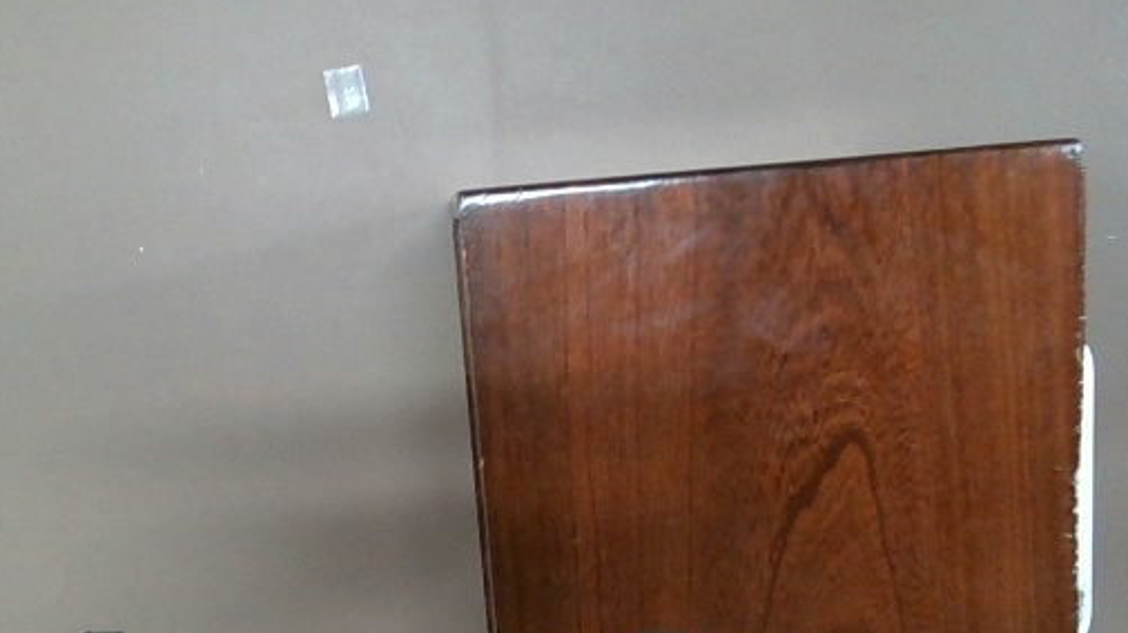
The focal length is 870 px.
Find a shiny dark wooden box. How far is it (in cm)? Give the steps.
Location: (785, 495)
Endpoints: (479, 519), (1090, 496)
Apparent span = sqrt((1090 - 479)**2 + (519 - 496)**2) = 611 px
Actual span ~ 26.4 cm
Depth = focal length * actual span / apparent span = 870 * 26.4 / 611 = 37.6 cm
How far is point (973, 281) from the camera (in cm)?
35.8
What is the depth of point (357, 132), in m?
0.552
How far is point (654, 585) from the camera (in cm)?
37.3
